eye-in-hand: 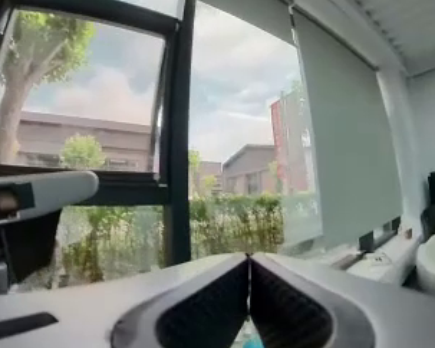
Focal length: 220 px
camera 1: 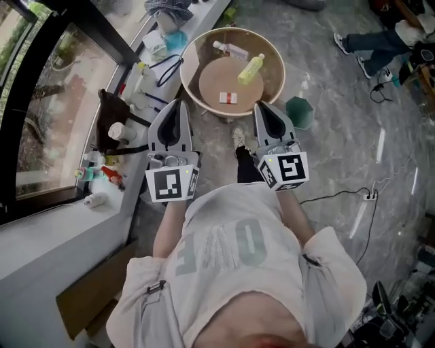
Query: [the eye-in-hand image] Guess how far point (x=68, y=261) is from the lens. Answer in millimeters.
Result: about 745 mm
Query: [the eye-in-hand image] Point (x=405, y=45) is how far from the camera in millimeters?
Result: about 2002 mm
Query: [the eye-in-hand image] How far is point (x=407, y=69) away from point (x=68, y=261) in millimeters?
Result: about 4390 mm
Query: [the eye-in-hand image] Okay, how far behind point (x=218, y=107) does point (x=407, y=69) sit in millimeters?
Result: about 1378 mm
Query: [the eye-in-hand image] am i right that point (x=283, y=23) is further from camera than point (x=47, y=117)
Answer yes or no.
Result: yes
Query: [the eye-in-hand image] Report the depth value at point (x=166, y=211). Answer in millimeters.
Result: about 892 mm
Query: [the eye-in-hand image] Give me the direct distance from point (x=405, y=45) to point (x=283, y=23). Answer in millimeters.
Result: about 2321 mm
